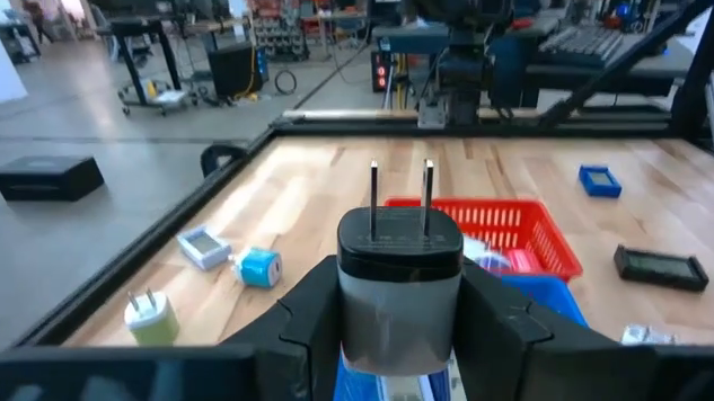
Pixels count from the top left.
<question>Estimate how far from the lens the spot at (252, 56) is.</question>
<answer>4.22 metres</answer>
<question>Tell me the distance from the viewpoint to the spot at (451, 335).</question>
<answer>0.09 metres</answer>
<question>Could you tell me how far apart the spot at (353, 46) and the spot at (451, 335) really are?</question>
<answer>5.87 metres</answer>
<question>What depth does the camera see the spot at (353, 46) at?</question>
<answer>5.48 metres</answer>
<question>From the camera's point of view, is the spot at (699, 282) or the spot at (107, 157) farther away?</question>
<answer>the spot at (107, 157)</answer>
